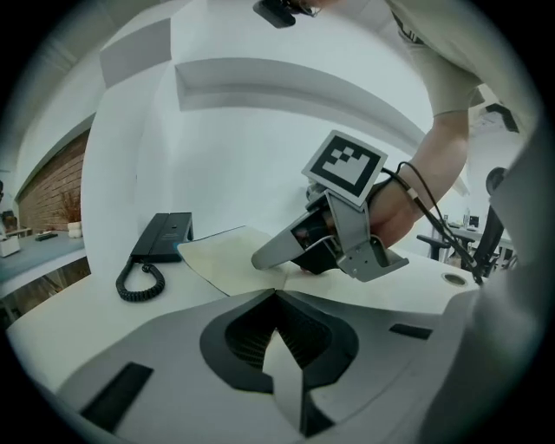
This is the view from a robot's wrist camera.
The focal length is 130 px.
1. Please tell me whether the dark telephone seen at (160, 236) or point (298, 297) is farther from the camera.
the dark telephone seen at (160, 236)
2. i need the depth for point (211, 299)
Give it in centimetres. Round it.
15 centimetres
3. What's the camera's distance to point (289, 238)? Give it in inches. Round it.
5 inches
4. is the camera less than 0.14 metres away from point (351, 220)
yep
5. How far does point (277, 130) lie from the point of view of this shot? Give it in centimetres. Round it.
50 centimetres
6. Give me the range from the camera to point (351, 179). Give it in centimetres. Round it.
10 centimetres
